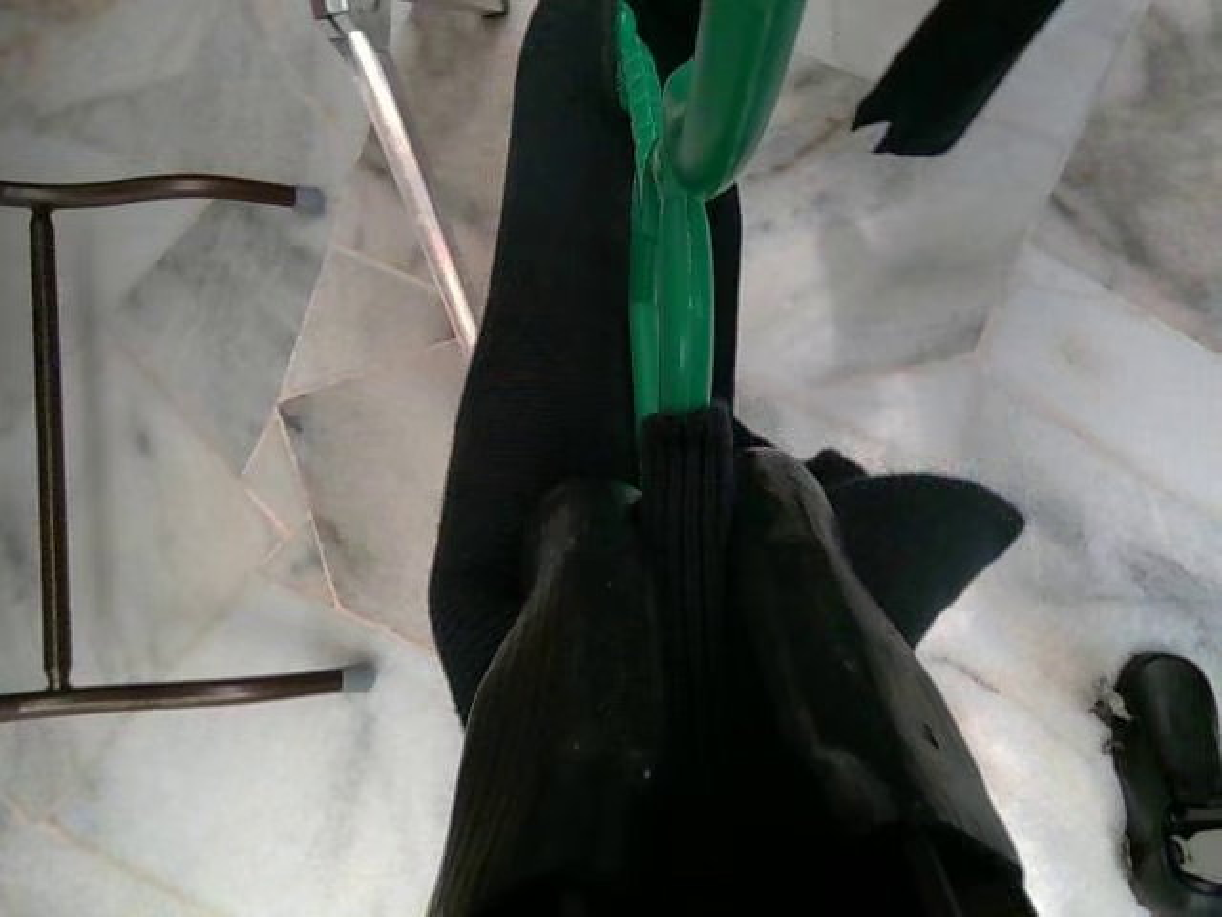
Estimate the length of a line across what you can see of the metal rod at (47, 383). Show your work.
Real span ≈ 42.3 cm
Edge pixels: (42, 210), (58, 690)
Apparent span = √((58 - 42)² + (690 - 210)²) = 480 px
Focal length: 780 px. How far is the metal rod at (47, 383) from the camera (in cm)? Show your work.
Depth = focal length · real span / apparent span = 780 · 42.3 / 480 = 68.7 cm
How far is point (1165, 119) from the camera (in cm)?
70.1
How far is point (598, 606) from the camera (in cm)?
6.6
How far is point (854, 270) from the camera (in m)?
0.71
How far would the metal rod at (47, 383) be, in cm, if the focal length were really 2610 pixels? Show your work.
Depth = focal length · real span / apparent span = 2610 · 42.3 / 480 = 230.0 cm
